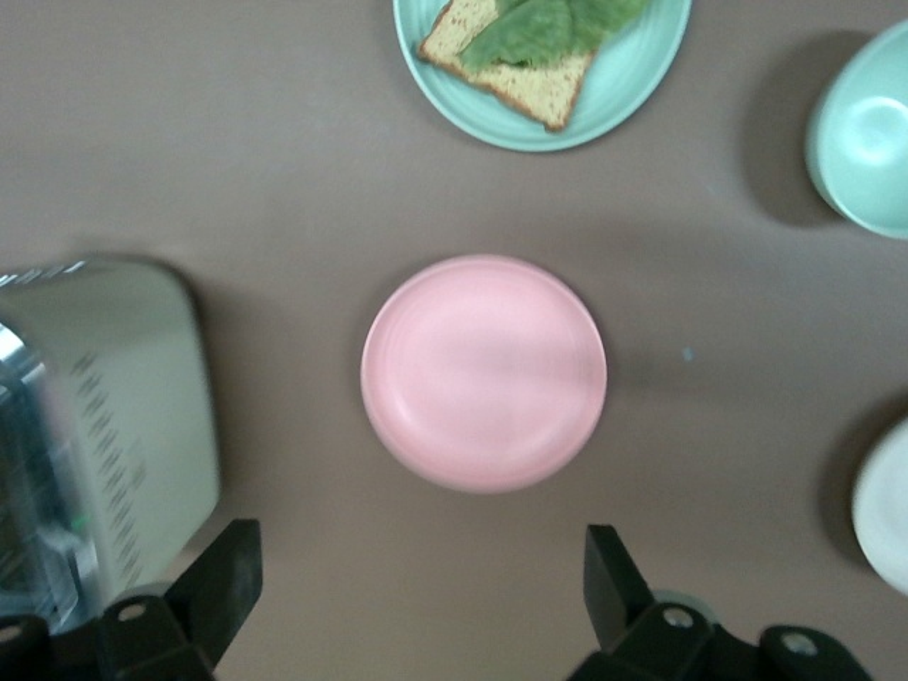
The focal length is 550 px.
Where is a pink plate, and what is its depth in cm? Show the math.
Position in the image: (484, 376)
Endpoints: (362, 373), (606, 373)
Apparent span = 606 - 362 = 244 px
Real span ≈ 20.1 cm
Distance from the camera = focal length × real span / apparent span = 550 × 20.1 / 244 = 45.3 cm
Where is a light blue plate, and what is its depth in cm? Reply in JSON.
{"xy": [629, 67], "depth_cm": 38.9}
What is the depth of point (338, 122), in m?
0.420
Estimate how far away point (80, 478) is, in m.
0.328
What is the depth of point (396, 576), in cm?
53.6
